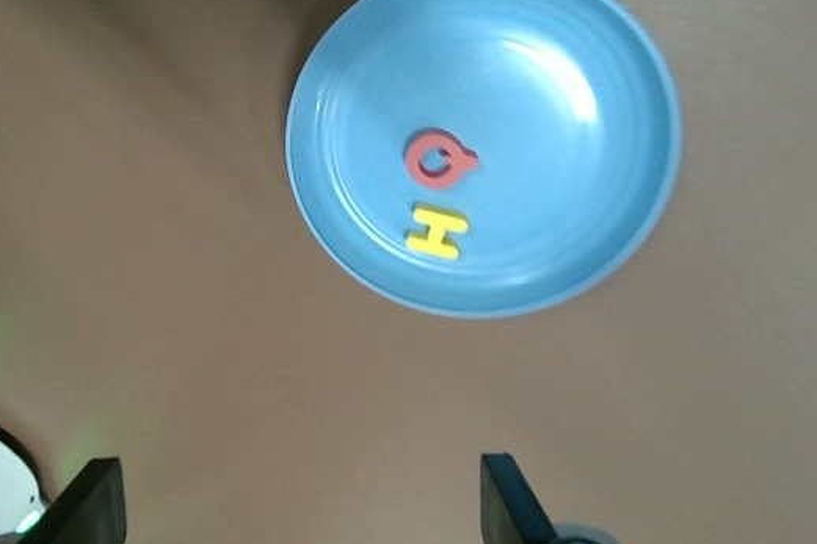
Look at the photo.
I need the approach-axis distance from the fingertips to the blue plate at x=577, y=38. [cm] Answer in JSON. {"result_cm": 13.8}
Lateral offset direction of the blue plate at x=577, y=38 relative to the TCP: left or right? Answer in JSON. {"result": "right"}
